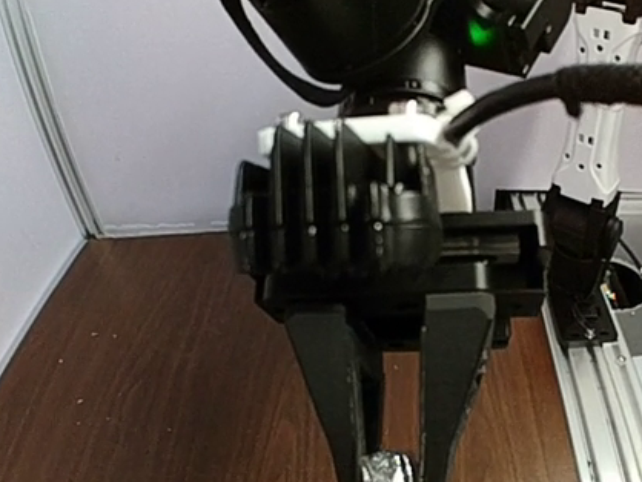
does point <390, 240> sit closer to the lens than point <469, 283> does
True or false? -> true
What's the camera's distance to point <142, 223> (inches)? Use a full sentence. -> The range from the camera to point <142, 223> is 34.1 inches.
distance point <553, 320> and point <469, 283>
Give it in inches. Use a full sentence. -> The vector from point <553, 320> to point <469, 283> has a length of 18.1 inches.
